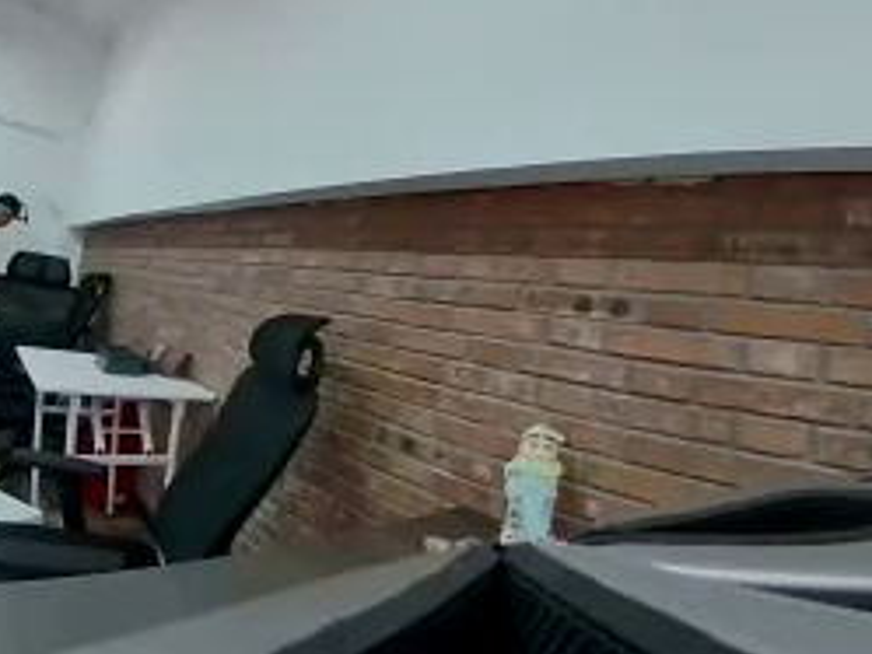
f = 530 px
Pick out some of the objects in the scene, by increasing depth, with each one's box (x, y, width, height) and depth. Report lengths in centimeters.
small cartoon bottle: [501, 423, 63, 123]; 83.4 cm
white table: [18, 346, 199, 158]; 145.9 cm

